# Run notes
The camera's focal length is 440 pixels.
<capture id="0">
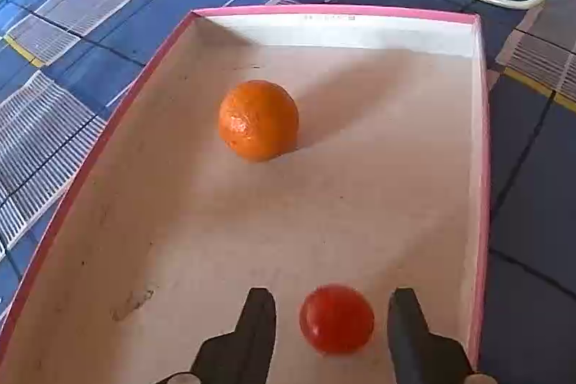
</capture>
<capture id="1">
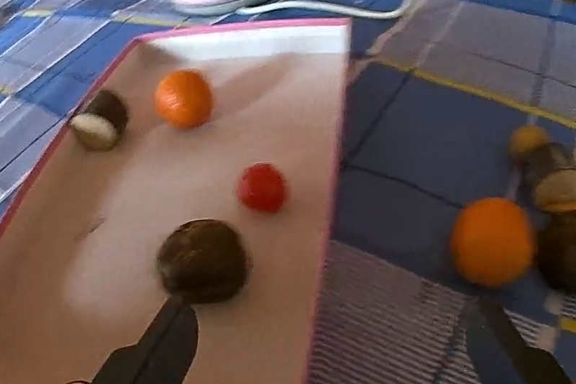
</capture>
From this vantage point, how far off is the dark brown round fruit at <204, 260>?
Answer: Depth: 180 mm.
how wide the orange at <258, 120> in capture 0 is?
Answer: Close to 38 mm.
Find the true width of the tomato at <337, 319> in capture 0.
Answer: About 26 mm across.
